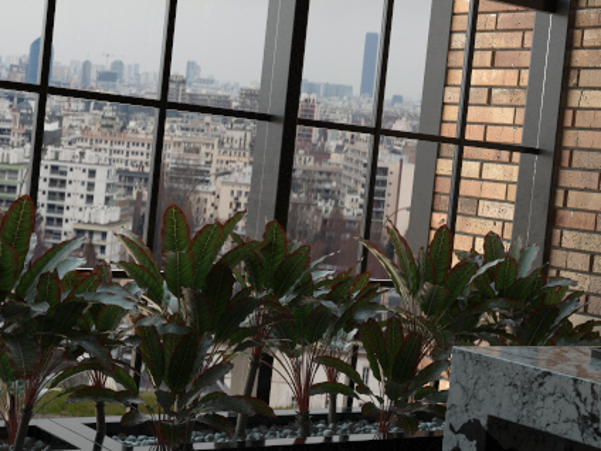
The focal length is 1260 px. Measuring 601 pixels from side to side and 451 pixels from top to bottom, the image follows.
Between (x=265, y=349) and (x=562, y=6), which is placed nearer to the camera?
(x=265, y=349)

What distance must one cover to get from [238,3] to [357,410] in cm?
130

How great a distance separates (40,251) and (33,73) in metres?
0.50

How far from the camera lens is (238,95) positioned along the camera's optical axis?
383 centimetres

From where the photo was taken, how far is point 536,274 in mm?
4134

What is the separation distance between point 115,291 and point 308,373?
77 centimetres

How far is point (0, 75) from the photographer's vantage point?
3.35 m

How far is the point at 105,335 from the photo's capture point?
3.17m

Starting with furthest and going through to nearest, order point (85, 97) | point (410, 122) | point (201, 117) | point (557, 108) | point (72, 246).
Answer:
1. point (557, 108)
2. point (410, 122)
3. point (201, 117)
4. point (85, 97)
5. point (72, 246)

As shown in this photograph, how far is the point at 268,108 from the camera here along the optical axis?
12.8 feet

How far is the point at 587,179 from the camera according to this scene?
4510 millimetres

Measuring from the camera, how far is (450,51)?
4.35 metres

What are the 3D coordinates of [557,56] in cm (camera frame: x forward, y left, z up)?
(461, -93, 61)

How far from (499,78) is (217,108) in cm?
122

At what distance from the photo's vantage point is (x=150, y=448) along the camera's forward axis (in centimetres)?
311

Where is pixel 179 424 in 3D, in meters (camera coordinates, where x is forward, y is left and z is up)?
(3.08, 0.30, -0.49)

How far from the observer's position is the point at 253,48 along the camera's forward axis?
3.85 metres

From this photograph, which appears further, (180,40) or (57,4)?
(180,40)

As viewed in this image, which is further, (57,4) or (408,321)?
(408,321)

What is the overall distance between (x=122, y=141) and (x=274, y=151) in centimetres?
51

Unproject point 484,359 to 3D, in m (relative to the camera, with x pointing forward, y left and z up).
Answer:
(2.21, -0.32, -0.23)

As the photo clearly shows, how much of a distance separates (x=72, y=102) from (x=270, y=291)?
764 millimetres

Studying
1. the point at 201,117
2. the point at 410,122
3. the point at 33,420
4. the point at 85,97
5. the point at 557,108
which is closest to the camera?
the point at 33,420
